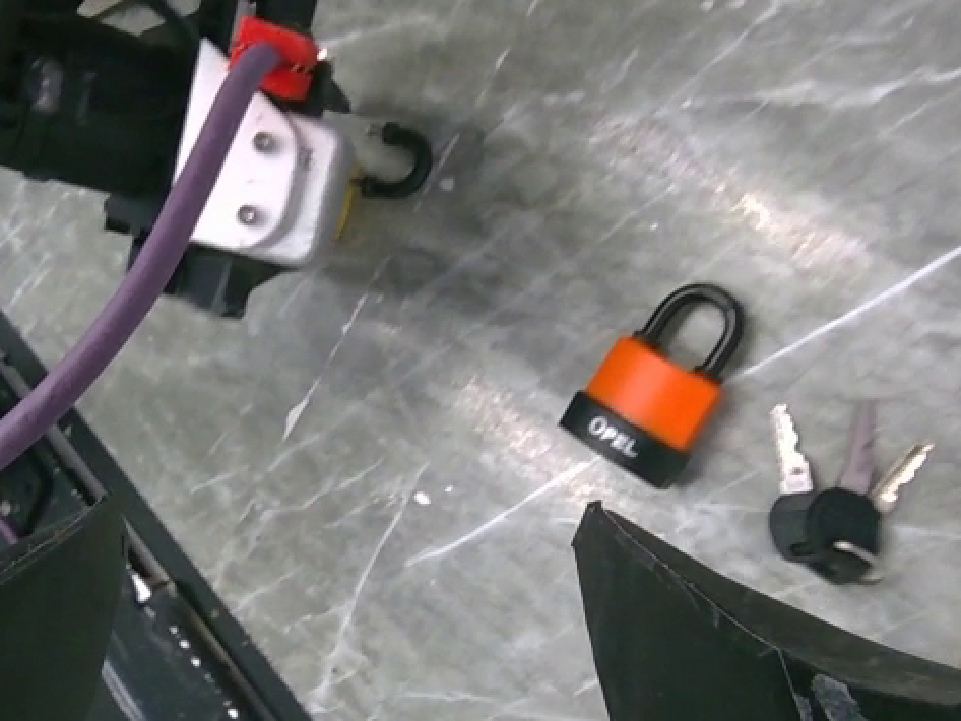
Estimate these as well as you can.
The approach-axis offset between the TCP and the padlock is 0.106 m.
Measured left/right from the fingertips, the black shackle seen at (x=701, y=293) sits 0.121 m to the right.
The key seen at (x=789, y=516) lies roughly 0.189 m from the fingertips.
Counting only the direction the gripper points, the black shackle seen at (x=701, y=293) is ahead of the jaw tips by 0.140 m.
